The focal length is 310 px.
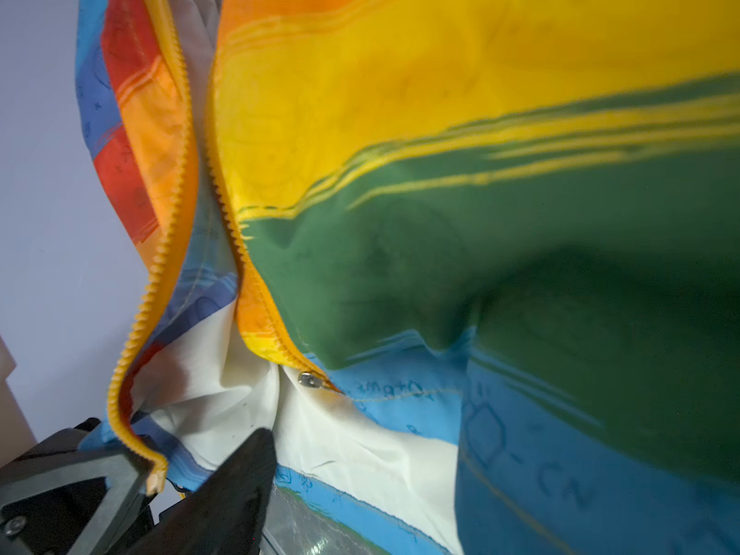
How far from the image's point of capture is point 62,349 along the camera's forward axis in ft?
1.800

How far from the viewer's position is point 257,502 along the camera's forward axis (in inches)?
3.49

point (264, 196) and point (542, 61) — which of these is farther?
point (264, 196)

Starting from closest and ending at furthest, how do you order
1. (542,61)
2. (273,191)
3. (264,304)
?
(542,61)
(273,191)
(264,304)

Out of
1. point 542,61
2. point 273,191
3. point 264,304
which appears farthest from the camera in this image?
point 264,304

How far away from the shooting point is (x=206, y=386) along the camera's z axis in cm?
16.3

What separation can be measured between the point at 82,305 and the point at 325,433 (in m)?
0.592

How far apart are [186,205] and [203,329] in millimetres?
60

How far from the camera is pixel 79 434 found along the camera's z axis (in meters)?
0.180

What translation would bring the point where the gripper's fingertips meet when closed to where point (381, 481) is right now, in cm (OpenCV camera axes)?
(0.1, 4.7, 6.1)

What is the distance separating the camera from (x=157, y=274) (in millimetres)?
122

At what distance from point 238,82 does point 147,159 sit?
0.062 metres

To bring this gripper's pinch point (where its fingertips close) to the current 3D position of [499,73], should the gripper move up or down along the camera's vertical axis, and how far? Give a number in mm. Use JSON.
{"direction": "up", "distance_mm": 82}

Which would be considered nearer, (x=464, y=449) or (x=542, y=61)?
(x=542, y=61)

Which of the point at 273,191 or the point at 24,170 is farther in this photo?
the point at 24,170

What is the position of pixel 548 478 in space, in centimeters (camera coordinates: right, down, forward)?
(3.5, 3.7, 6.0)

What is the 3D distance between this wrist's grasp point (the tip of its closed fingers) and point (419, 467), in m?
0.049

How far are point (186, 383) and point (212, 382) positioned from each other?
0.041ft

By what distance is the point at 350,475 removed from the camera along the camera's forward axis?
0.583 feet

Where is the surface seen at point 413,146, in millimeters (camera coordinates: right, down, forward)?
(9, -26, 65)

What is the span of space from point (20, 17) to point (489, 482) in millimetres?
798

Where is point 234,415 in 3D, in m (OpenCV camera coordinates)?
(-0.079, 0.076, 0.191)

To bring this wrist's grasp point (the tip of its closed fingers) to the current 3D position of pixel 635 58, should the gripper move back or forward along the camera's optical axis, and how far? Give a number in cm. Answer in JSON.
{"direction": "back", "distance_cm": 5.0}

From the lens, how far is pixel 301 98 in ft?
0.274

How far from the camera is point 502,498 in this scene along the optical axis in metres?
0.066

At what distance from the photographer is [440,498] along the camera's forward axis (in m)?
0.127

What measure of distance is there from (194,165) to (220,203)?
0.052 ft
